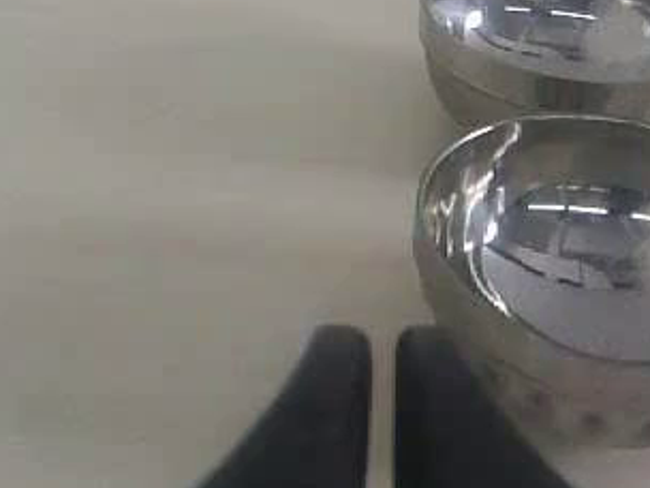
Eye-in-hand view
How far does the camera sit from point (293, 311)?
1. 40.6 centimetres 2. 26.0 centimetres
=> 1
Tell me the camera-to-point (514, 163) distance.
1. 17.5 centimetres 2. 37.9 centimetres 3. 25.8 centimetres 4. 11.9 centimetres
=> 2
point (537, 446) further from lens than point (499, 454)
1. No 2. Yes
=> 2
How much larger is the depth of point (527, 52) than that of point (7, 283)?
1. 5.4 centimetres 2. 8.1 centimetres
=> 2
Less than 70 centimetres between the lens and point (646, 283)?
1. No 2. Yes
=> 2
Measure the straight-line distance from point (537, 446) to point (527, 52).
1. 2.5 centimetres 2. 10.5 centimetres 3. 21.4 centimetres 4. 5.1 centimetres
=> 3
